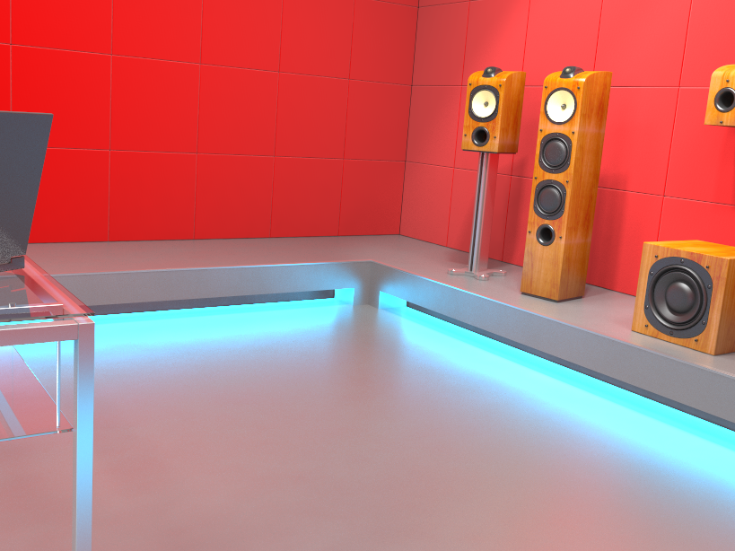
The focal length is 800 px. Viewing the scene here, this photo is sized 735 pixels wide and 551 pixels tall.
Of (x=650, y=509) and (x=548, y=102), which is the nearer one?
(x=650, y=509)

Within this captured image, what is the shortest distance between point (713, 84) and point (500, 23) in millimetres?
1592

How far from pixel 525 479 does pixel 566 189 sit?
1601mm

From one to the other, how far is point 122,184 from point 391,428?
240cm

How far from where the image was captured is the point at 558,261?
361 centimetres

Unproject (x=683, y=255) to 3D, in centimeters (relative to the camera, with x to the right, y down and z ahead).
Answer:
(118, -8, 301)

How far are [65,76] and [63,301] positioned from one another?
3.18 metres

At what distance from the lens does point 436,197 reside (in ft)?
16.8

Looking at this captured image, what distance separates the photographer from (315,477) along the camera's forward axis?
2.25m

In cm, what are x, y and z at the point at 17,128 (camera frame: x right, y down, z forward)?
(-57, -24, 128)

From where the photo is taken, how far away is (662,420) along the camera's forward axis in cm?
296

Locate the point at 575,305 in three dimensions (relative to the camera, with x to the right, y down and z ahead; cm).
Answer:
(94, 13, 362)

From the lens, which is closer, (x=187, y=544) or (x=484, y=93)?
(x=187, y=544)

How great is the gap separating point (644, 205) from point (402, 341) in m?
1.34

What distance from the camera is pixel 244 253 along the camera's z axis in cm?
429

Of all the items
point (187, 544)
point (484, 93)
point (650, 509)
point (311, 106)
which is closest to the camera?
point (187, 544)

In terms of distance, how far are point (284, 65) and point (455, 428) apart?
2.79 m

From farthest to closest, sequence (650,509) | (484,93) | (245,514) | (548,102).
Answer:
1. (484,93)
2. (548,102)
3. (650,509)
4. (245,514)

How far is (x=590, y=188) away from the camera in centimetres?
366

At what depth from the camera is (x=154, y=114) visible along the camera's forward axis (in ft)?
14.2

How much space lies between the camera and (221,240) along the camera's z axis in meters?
4.68

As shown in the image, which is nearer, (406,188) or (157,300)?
(157,300)

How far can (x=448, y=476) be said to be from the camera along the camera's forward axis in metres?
2.33
